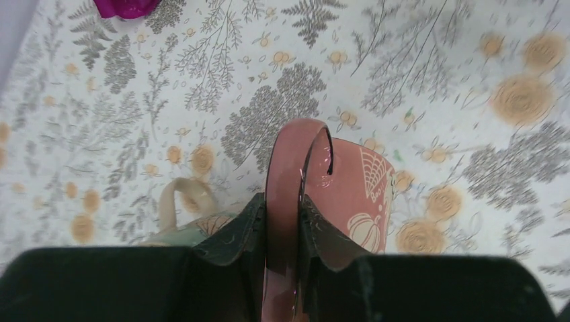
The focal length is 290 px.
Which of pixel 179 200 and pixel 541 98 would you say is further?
pixel 179 200

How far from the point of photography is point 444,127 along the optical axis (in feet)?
0.84

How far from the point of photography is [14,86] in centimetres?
42.3

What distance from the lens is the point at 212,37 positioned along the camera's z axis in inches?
12.85

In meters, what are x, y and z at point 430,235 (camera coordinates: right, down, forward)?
(0.129, 0.064, 0.257)

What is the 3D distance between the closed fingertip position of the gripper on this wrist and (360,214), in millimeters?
42

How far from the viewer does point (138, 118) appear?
35.5cm

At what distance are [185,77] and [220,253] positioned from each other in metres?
0.31

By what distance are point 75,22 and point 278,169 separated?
1.427 feet

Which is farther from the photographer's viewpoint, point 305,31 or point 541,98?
point 305,31

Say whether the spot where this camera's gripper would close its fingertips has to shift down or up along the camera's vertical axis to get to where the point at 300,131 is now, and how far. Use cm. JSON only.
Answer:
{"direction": "up", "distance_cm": 3.4}

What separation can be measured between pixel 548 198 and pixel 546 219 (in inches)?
0.67

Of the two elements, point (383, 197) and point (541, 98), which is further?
point (541, 98)

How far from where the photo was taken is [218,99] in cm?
32.3

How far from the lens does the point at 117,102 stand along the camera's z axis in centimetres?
36.5

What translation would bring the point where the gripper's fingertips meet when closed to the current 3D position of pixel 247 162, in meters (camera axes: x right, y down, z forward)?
(-0.040, -0.020, 0.162)

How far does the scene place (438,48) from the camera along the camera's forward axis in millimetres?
258

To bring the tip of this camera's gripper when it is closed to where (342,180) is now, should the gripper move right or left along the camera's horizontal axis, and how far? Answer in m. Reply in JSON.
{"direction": "right", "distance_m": 0.032}

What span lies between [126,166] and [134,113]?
0.07 meters

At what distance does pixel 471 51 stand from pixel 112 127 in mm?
405

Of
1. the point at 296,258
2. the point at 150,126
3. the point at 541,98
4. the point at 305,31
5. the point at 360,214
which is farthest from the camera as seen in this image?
the point at 150,126

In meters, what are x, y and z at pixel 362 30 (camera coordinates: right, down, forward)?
(0.074, -0.130, 0.278)

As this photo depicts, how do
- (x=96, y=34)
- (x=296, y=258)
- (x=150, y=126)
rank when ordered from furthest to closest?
(x=96, y=34) > (x=150, y=126) > (x=296, y=258)

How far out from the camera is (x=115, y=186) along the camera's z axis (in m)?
0.36

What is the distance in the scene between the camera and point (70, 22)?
0.39 m

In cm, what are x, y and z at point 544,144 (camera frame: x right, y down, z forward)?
(21.1, -1.6, 23.4)

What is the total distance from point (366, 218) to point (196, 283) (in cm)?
12.7
